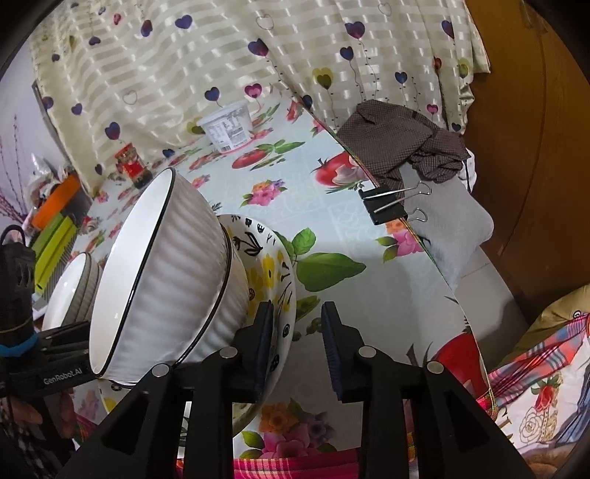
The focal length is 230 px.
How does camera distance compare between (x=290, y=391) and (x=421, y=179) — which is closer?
(x=290, y=391)

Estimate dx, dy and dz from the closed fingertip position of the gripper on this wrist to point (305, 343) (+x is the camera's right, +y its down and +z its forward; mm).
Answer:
(6, 24, 9)

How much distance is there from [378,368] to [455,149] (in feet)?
2.030

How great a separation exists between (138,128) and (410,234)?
0.793 meters

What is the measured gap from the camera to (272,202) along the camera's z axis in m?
0.253

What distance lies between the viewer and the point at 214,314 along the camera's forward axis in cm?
9.7

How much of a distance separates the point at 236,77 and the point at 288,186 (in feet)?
1.719

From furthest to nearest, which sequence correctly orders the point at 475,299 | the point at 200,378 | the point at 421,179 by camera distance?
1. the point at 475,299
2. the point at 421,179
3. the point at 200,378

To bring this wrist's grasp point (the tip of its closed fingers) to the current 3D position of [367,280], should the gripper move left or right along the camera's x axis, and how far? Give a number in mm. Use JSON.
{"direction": "right", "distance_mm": 51}

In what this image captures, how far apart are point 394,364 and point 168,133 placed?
80.3 cm

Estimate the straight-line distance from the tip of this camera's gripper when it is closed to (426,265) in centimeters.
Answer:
8.9

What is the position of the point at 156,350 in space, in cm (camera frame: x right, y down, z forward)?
(-5.6, 4.1, 7.3)

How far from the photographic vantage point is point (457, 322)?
90 mm

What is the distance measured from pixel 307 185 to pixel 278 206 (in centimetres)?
4.4

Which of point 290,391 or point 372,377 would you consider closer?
point 372,377

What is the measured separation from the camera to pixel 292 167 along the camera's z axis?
11.65 inches

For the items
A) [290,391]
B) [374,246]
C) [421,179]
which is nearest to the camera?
[290,391]

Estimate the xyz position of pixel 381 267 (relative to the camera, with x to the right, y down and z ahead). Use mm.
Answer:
(62, 13, 155)

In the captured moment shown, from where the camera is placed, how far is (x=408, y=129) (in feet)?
1.605

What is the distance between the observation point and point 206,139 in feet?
1.995

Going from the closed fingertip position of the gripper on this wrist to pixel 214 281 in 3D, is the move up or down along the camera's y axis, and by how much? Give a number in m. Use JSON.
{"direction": "up", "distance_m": 0.022}

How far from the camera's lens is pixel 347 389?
6.3 cm

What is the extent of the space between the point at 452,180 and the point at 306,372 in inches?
23.41

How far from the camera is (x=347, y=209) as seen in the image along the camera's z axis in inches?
8.23

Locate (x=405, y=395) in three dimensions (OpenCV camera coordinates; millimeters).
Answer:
(40, 52, 62)

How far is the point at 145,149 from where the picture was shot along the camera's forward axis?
0.602 meters

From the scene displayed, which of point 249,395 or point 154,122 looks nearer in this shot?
point 249,395
